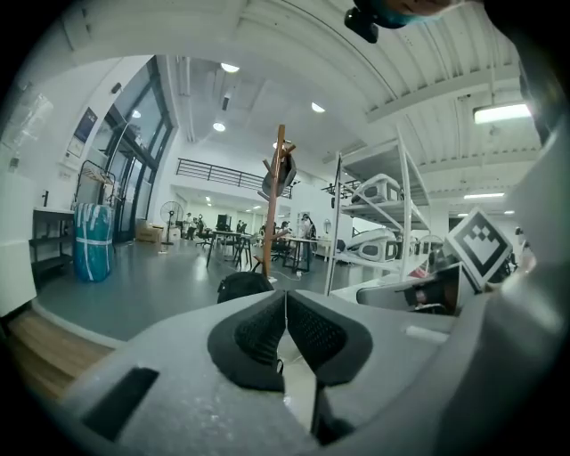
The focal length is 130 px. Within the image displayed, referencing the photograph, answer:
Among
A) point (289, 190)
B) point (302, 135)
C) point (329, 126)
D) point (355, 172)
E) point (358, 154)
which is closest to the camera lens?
point (358, 154)

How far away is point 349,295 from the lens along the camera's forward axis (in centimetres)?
108.6

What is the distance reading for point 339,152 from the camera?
1.168 meters

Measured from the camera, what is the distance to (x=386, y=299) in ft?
0.361

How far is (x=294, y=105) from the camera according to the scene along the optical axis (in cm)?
372.3

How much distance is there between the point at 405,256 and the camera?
0.611 metres

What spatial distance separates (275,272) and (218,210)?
14.086 ft

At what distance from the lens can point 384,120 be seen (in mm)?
1314

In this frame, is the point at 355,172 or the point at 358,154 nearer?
the point at 358,154

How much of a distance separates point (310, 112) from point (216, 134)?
159.04 inches

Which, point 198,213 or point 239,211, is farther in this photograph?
point 239,211

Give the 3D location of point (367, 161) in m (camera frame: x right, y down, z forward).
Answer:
(0.724, -0.558, 1.002)

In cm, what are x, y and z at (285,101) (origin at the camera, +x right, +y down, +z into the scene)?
(2.9, -421.5, 362.1)

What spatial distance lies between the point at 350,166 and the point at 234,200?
18.514ft

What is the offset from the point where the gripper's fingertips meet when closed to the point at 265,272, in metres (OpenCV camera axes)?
(-0.091, 0.158, 0.461)

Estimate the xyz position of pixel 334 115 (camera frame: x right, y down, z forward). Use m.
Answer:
(0.608, -1.346, 1.313)

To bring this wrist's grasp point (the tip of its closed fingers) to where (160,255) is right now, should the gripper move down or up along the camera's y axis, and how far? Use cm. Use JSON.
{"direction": "down", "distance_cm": 64.5}

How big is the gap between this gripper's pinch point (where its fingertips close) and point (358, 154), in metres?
1.290

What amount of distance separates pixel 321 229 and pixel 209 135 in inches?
248.67

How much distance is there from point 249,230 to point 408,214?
6.035 m

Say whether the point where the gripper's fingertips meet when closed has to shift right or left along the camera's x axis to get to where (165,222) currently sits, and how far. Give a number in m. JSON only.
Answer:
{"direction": "left", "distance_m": 4.137}

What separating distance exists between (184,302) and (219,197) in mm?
5210

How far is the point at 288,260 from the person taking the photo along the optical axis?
3.705 m

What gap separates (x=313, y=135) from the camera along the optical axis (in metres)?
4.953

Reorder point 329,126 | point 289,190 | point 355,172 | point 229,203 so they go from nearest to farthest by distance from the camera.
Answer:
point 355,172 → point 329,126 → point 229,203 → point 289,190

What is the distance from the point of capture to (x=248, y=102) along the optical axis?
3.631m
